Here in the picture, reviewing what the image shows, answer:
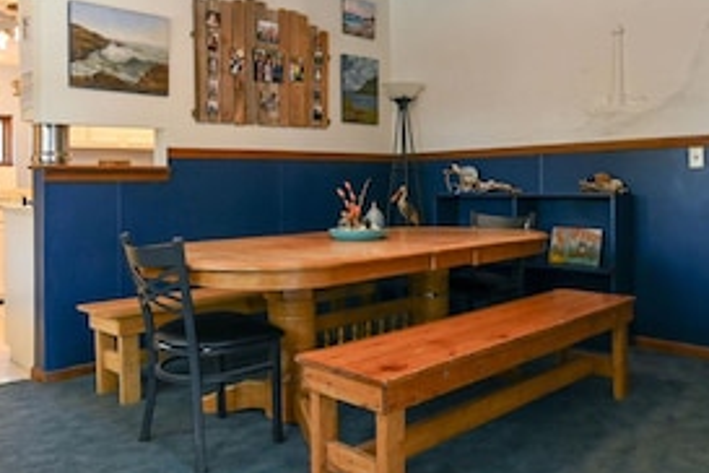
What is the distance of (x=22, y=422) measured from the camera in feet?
9.36

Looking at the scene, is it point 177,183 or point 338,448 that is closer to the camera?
point 338,448

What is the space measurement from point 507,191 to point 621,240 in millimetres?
775

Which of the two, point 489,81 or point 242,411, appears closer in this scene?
point 242,411

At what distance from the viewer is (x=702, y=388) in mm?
3576

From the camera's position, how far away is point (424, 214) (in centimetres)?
551

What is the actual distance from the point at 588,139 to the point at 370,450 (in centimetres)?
299

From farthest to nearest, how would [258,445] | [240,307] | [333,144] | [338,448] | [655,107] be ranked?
[333,144]
[655,107]
[240,307]
[258,445]
[338,448]

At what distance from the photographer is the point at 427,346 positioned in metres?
2.41

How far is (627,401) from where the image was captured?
132 inches

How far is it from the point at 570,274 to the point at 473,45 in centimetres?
185

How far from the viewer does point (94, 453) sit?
2547mm

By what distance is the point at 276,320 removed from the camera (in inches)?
115

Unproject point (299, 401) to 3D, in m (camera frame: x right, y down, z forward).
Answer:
(-0.26, 0.69, 2.84)

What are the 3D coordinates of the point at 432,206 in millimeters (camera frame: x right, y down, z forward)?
(593, -269, 5418)

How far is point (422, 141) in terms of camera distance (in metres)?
5.48

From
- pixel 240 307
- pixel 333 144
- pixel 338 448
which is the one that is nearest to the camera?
pixel 338 448

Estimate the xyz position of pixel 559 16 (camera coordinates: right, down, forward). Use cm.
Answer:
(138, -153, 456)

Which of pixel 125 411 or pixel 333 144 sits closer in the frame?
pixel 125 411

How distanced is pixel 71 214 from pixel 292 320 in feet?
5.17

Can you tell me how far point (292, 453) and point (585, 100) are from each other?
3.16 meters

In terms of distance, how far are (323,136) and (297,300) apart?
7.97 feet

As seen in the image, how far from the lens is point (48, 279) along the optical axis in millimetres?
3462
